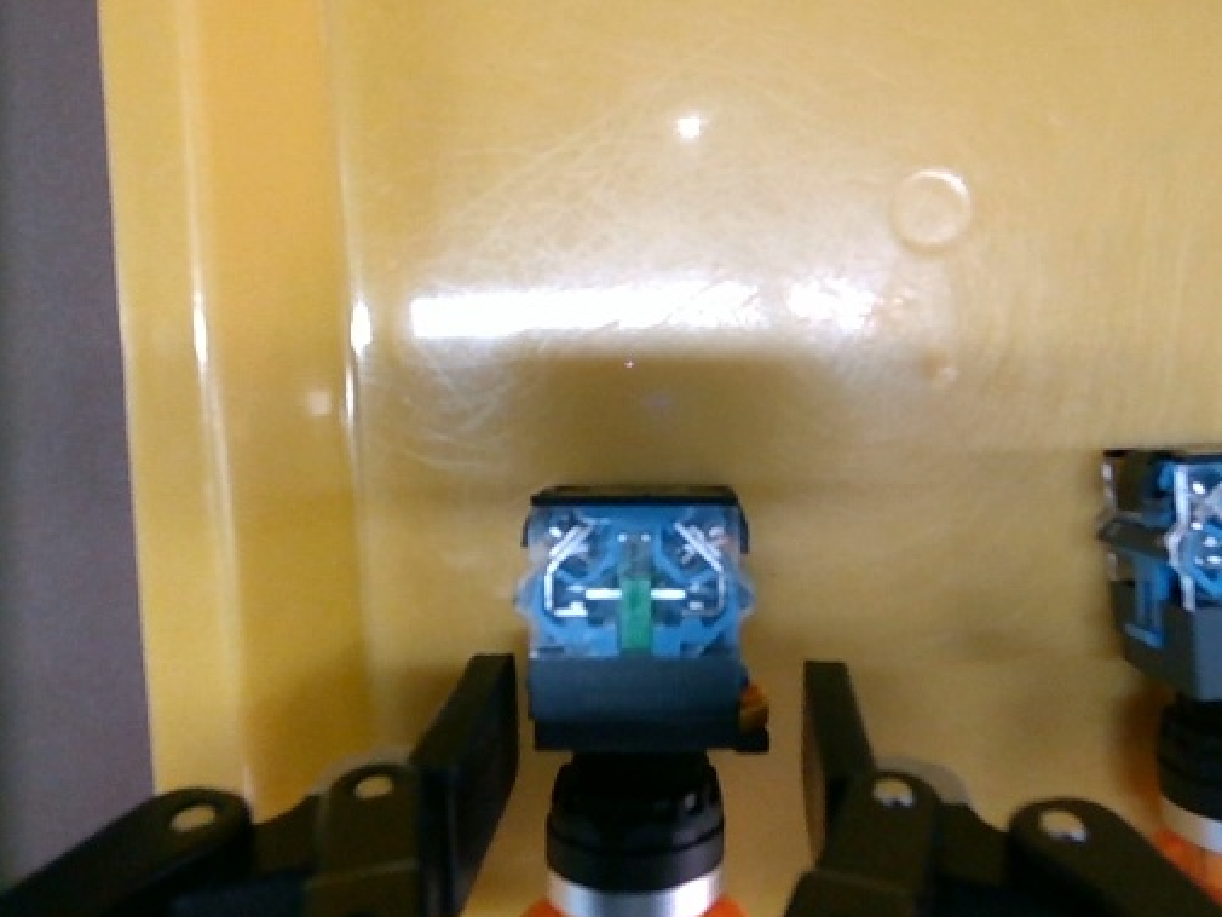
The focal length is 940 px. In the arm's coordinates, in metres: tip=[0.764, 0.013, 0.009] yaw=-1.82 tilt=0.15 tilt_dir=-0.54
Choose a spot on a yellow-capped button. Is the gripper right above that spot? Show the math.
Yellow-capped button: at (640, 685)
Where the gripper would land: (663, 712)
Offset right in the picture: about -0.004 m
Offset up in the picture: about 0.010 m
Picture right, in the arm's axes = (cos(yaw), sin(yaw)) = (cos(-1.82), sin(-1.82)) = (-0.247, -0.969)
Picture up, in the arm's axes = (-sin(yaw), cos(yaw)) = (0.969, -0.247)
Move = offset right * picture right + offset up * picture up = -0.004 * (-0.247, -0.969) + 0.010 * (0.969, -0.247) = (0.011, 0.001) m
Target = tip + move = (0.764, 0.013) + (0.011, 0.001) = (0.775, 0.014) m
Distance to move = sqrt(0.011^2 + 0.001^2) = 0.011 m
Lined up (within 0.02 m)? 0.011 < 0.02, so yes
